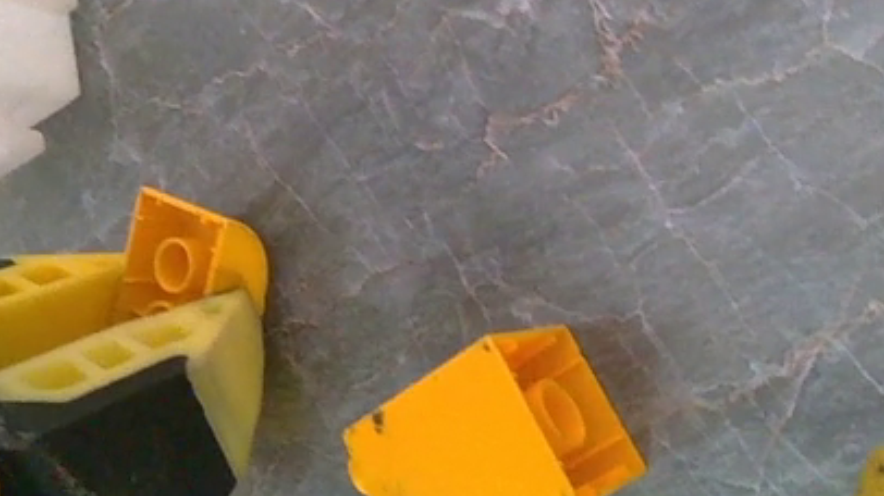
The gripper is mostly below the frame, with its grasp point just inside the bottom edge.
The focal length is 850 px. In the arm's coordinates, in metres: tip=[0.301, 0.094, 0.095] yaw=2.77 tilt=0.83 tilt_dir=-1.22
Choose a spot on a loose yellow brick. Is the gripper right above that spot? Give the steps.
Loose yellow brick: at (490, 460)
Going straight down, the gripper lands at: (676, 405)
Gap right in the picture ≈ -0.021 m
Gap up in the picture ≈ -0.007 m
Picture right, in the arm's axes = (cos(yaw), sin(yaw)) = (cos(2.77), sin(2.77)) = (-0.932, 0.363)
Picture up, in the arm's axes = (-sin(yaw), cos(yaw)) = (-0.363, -0.932)
Move = gap right * picture right + gap up * picture up = -0.021 * (-0.932, 0.363) + (-0.007) * (-0.363, -0.932) = (0.022, -0.001) m
New position = tip + move = (0.301, 0.094) + (0.022, -0.001) = (0.323, 0.093) m
Length of the move = sqrt(0.022^2 + (-0.001)^2) = 0.022 m
Lined up (within 0.02 m)? 0.022 >= 0.02, so no
